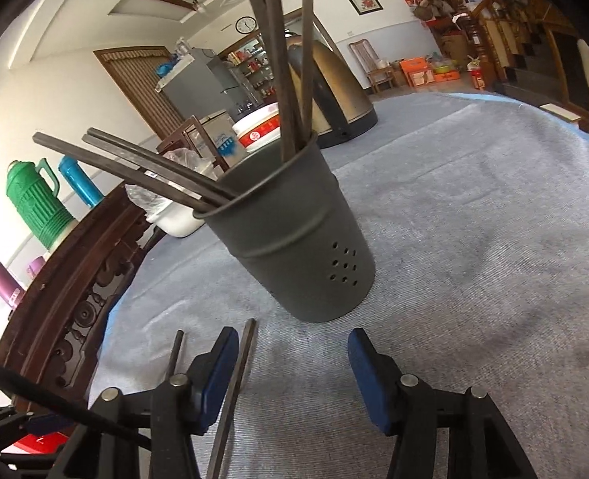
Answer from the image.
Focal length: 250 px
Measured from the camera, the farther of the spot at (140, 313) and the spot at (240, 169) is the spot at (140, 313).
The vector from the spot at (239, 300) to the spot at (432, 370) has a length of 17.5 centimetres.
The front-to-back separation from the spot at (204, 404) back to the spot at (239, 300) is 15.8 centimetres.
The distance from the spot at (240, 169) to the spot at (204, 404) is 14.4 centimetres.
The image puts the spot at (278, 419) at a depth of 11.5 centimetres.
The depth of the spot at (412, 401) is 5.9 centimetres.
